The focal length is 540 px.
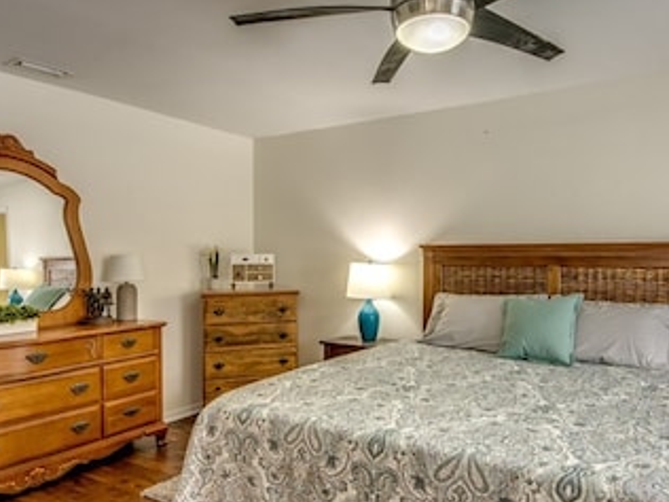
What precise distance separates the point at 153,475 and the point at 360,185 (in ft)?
8.51

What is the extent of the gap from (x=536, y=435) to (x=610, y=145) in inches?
91.7

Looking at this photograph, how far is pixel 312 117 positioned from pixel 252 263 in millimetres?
1360

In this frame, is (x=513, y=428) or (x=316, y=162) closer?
(x=513, y=428)

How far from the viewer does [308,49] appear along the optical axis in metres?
3.05

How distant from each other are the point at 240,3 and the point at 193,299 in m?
2.92

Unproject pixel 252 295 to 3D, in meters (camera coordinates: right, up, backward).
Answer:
(-0.61, -0.37, -4.54)

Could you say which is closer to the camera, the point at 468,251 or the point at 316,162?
the point at 468,251

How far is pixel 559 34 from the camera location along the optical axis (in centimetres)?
263

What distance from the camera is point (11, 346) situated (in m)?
3.31

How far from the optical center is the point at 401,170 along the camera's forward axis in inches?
171

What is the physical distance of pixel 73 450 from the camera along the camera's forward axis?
3519mm

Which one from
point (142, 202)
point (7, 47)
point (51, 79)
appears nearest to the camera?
point (7, 47)

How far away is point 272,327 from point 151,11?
262 centimetres

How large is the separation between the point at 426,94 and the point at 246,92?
1244 mm

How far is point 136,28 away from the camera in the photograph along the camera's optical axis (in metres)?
2.90

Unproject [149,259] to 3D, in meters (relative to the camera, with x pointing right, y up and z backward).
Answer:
(-1.41, -0.07, -4.56)

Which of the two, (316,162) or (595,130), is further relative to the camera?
(316,162)

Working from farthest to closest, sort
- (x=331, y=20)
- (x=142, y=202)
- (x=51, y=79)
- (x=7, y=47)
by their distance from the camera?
(x=142, y=202) > (x=51, y=79) > (x=7, y=47) > (x=331, y=20)

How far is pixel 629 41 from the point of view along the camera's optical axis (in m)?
2.66

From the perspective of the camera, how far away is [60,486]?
11.3 ft

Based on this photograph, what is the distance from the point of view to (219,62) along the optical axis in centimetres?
331

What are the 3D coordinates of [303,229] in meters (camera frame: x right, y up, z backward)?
(-0.23, 0.19, -5.01)
